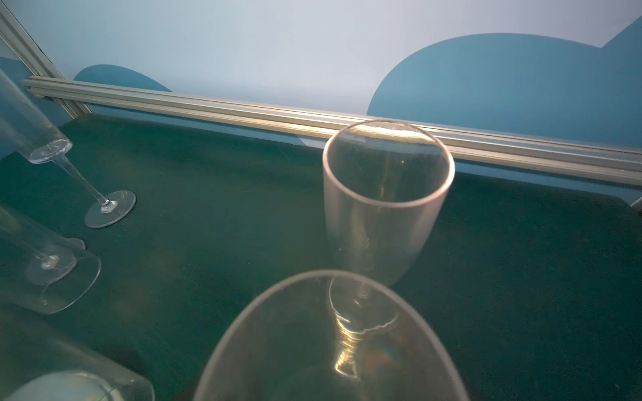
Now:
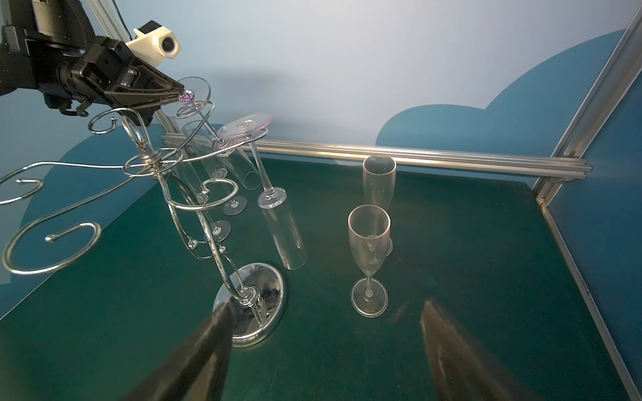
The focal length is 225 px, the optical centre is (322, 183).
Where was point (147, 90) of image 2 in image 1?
moved
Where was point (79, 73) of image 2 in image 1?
moved
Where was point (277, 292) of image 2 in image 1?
out of view
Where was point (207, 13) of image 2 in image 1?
out of view
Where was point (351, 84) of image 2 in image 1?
out of view
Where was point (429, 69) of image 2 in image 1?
out of view
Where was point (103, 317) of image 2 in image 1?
out of view
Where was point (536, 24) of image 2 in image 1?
out of view
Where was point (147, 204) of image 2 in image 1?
out of view
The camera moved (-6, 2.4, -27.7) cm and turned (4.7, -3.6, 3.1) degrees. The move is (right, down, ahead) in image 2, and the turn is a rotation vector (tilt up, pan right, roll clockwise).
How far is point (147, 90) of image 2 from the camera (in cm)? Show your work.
Match in image 1: it moved, so can't triangulate
Depth by eye ~ 29.2 cm
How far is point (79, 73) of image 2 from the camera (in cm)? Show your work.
Match in image 1: it moved, so can't triangulate
Depth by eye ~ 25.8 cm
